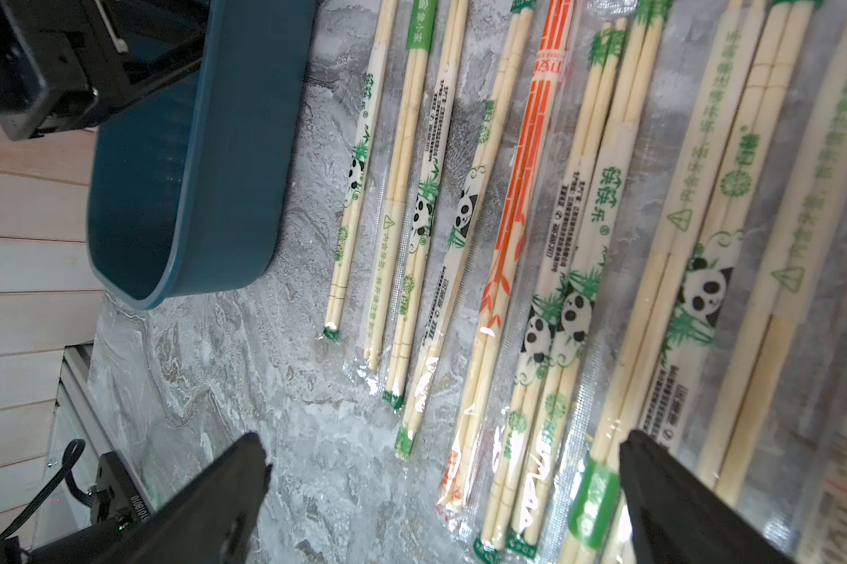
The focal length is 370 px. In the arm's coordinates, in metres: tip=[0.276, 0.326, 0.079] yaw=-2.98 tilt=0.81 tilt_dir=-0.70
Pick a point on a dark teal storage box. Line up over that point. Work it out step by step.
Dark teal storage box: pixel (209, 143)
Spot straight below the gripper: (541, 399)
Offset right in the image ~ -0.151 m
Offset up in the image ~ 0.108 m
Image right, in the arm's axes = (cos(yaw), sin(yaw)) = (cos(-2.98), sin(-2.98)) = (-0.987, -0.161)
Image up, in the arm's axes = (-sin(yaw), cos(yaw)) = (0.161, -0.987)
Move = offset right * image right + offset up * image up = -0.151 * (-0.987, -0.161) + 0.108 * (0.161, -0.987) = (0.166, -0.082) m
New position = tip + move = (0.276, 0.326) + (0.166, -0.082) = (0.442, 0.244) m
Distance to move = sqrt(0.166**2 + (-0.082)**2) = 0.185 m
Lined up before moving (within 0.02 m)? 0.185 >= 0.02, so no
